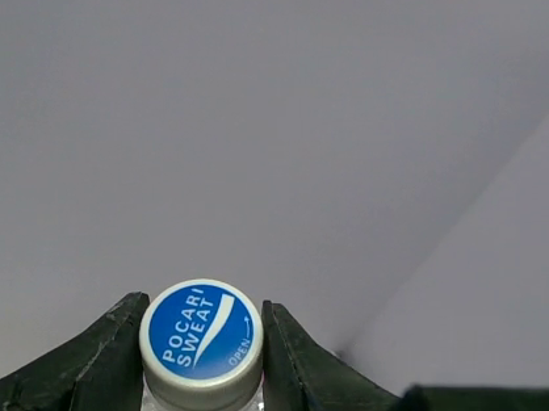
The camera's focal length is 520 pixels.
Q: Between pixel (79, 216) and pixel (221, 67), how far is it, in centimeters? Leave out the unit.
A: 19.9
Q: which one is more distant pixel (103, 13) or pixel (229, 198)
A: pixel (229, 198)
Q: In the actual world, pixel (82, 377) is how far from pixel (103, 13), in centimeters? Leave out the unit.
A: 36.3
Q: How far off is pixel (79, 216) from whoever took this picture, in centimeters? Leave out the unit.
A: 50.0
Q: what is distance of pixel (221, 67) to the camera
(in centimeters) Leave out the unit.
A: 47.0
